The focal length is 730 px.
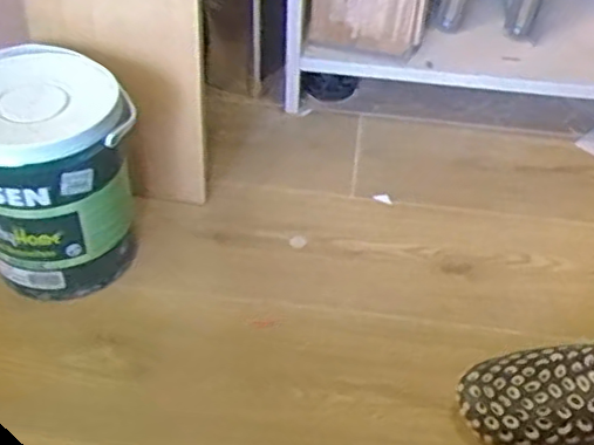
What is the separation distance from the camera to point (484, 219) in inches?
36.92

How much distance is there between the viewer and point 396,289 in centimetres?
84.7

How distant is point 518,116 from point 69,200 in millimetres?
692

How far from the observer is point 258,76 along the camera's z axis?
3.657 feet

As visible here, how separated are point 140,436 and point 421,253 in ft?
1.289

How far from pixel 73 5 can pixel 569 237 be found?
2.139 feet

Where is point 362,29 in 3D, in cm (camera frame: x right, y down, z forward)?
(9.1, -26.7, 101.3)

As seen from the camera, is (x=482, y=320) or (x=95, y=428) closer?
(x=95, y=428)

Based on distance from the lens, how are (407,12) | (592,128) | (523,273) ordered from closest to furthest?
(523,273)
(407,12)
(592,128)

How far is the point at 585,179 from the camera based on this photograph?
101.0 cm

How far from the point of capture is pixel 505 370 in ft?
2.339

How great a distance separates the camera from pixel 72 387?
0.729 metres

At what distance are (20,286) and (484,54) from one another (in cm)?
69.4

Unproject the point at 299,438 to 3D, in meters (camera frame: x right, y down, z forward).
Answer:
(0.002, 0.207, 0.702)

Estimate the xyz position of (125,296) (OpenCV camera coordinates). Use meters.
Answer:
(-0.190, 0.082, 0.814)

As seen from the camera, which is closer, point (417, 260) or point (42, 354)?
point (42, 354)

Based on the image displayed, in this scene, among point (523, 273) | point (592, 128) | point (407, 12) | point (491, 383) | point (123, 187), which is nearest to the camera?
point (491, 383)

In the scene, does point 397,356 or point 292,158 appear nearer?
point 397,356

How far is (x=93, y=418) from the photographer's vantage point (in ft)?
2.322

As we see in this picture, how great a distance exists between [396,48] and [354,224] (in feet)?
0.897

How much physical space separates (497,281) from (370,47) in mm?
377

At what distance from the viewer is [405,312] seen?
82.2 centimetres

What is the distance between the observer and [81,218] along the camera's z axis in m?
0.753
